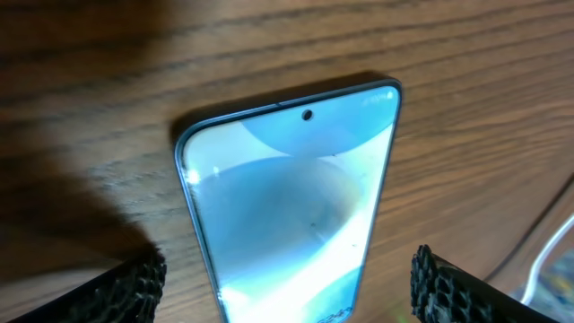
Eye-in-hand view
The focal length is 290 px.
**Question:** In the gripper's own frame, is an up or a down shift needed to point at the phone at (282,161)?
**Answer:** up

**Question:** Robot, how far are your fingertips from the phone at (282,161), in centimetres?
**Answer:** approximately 3.4cm

